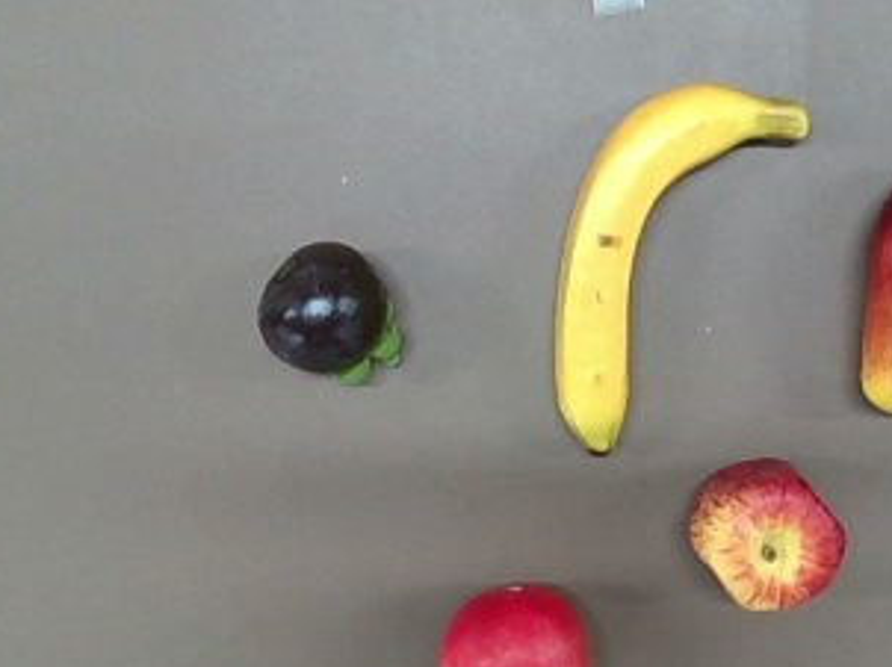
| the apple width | 6.1 cm |
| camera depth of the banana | 52.9 cm |
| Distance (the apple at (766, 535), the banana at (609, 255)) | 14.7 cm |
